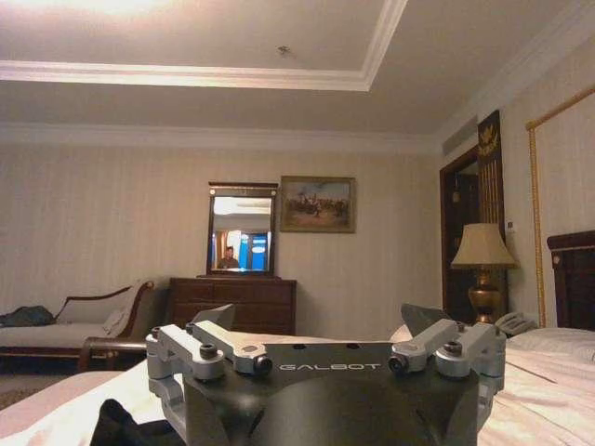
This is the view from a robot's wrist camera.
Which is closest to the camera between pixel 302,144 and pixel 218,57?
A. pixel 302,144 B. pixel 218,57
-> B
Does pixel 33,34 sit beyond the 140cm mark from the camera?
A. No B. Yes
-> B
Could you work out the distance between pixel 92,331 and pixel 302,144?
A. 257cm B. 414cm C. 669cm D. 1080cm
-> A
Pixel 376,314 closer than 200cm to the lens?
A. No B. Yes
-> A
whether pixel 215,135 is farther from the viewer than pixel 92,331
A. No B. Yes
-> B
